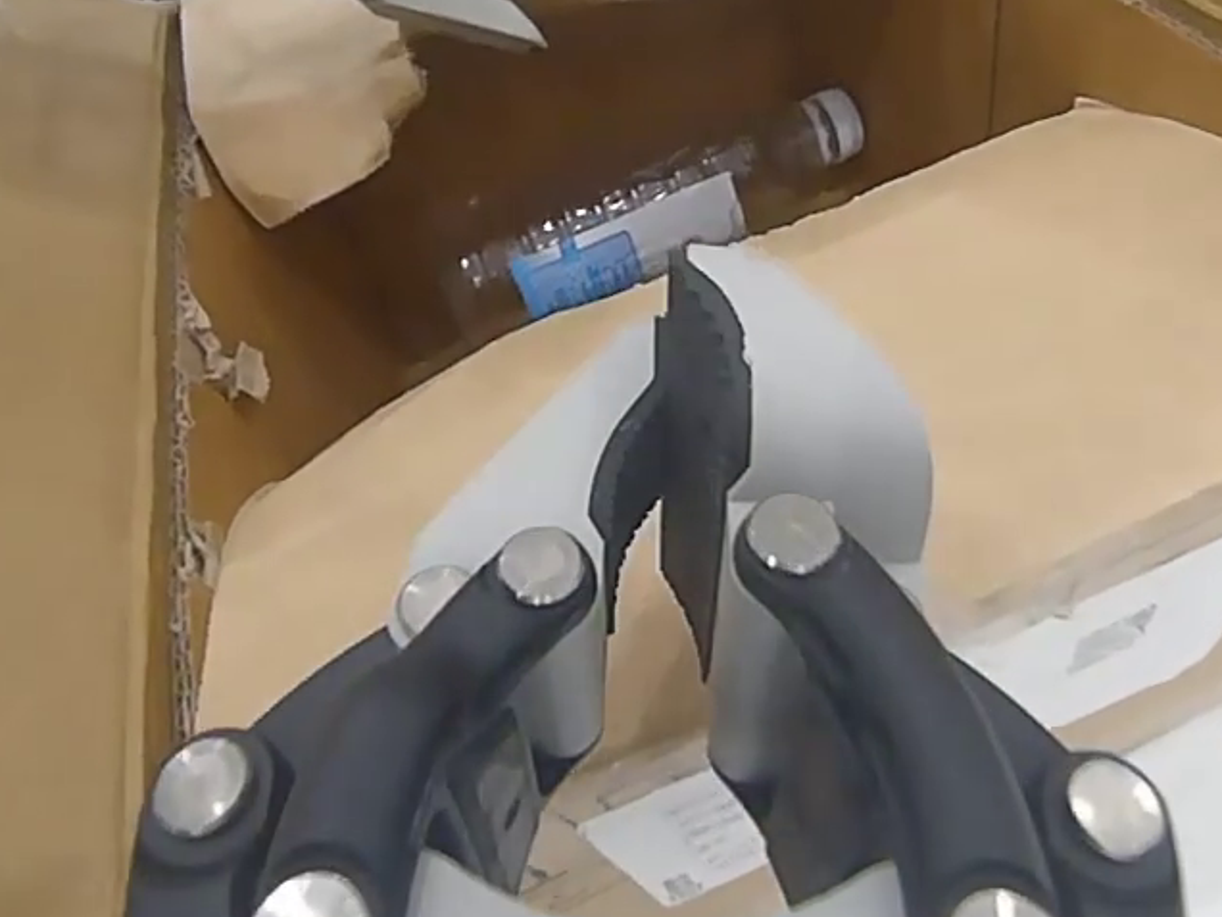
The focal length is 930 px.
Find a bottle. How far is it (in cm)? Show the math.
Position in the image: (802, 143)
Edges: (456, 313), (862, 125)
Size in pixels = √((862 − 456)² + (313 − 125)²) = 447 px
True size ≈ 17.9 cm
Depth = focal length × true size ÷ size in pixels = 930 × 17.9 ÷ 447 = 37.2 cm
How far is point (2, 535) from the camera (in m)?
0.162
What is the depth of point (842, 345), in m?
0.103
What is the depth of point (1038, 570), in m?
0.133
